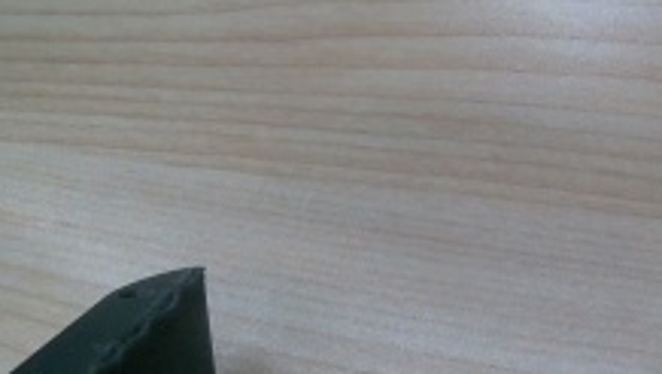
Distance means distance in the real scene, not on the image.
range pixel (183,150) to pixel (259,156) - 1.5 cm
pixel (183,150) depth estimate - 13.1 cm
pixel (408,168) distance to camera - 12.1 cm
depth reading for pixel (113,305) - 7.8 cm
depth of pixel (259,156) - 12.8 cm
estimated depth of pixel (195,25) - 15.0 cm
